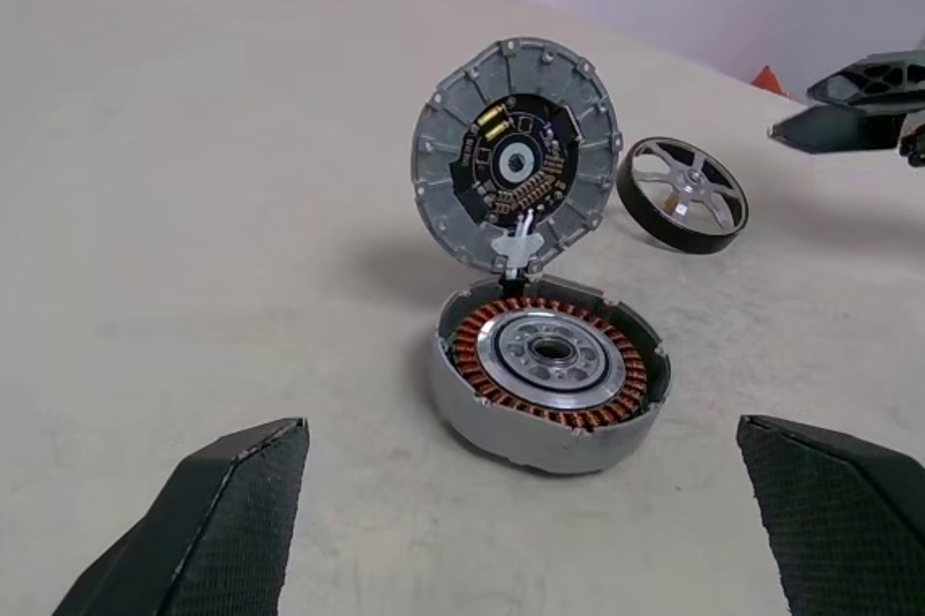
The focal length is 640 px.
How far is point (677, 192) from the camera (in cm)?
36.7
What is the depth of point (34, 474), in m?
0.187
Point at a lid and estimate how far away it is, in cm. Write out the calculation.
Location: (519, 138)
Edge pixels: (426, 224), (605, 90)
Size in the image = sqrt((605 - 426)^2 + (224 - 90)^2) = 224 px
Physical size ≈ 7.9 cm
Depth = focal length * physical size / size in the image = 640 * 7.9 / 224 = 22.6 cm
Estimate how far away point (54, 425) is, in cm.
20.1
